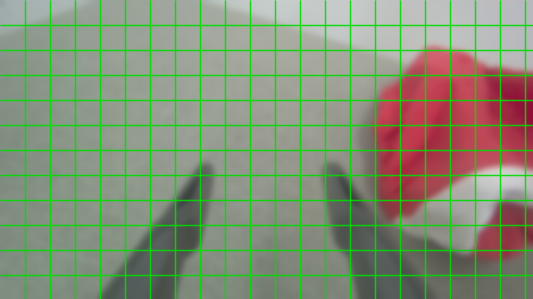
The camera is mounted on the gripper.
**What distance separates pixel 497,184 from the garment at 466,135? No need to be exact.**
4 cm

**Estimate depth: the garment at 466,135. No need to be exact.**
15 cm

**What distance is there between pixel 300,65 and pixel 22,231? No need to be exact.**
28 cm

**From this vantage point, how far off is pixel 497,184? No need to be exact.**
12 cm

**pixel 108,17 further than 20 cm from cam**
yes

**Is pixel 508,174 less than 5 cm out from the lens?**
no

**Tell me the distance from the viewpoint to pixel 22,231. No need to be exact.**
14 cm

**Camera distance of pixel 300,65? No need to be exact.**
31 cm

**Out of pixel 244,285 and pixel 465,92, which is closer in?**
pixel 244,285

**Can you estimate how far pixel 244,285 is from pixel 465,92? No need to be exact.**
18 cm

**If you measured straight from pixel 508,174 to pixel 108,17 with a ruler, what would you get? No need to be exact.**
39 cm

